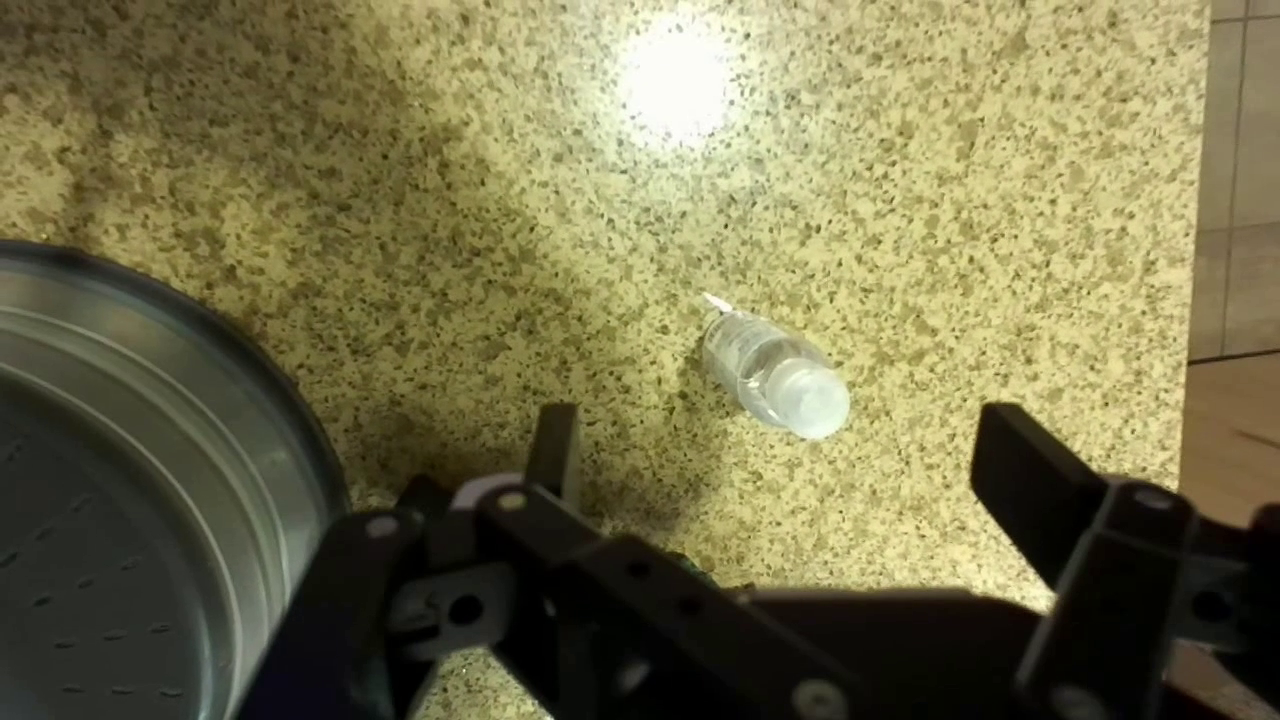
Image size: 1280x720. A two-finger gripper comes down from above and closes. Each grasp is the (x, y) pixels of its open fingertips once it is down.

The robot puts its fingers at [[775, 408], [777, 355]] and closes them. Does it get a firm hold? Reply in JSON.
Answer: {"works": false, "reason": "too_narrow"}

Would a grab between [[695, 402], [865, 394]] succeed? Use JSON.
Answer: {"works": true}

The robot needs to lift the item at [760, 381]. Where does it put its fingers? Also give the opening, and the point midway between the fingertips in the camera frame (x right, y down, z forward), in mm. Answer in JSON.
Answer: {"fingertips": [[733, 435], [823, 318]], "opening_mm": 55, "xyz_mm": [49, 6, 272]}

